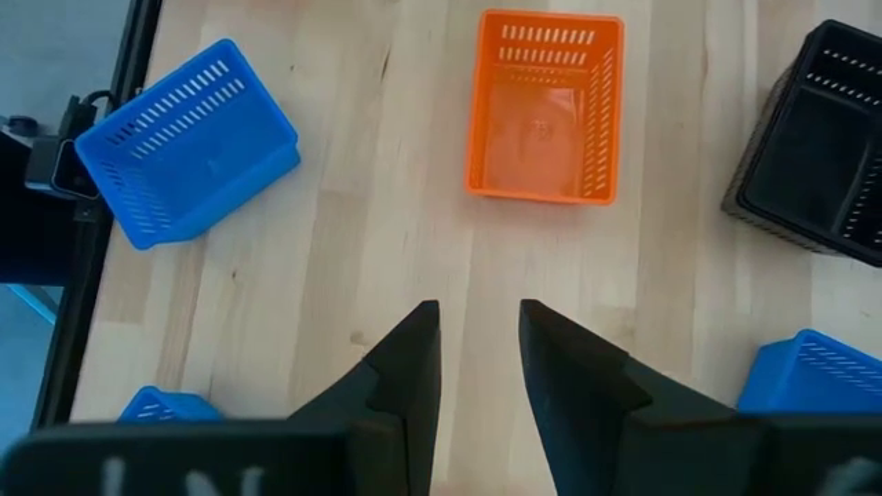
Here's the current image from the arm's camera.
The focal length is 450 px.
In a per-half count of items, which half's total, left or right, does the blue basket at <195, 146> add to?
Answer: left
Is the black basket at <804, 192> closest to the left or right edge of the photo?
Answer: right
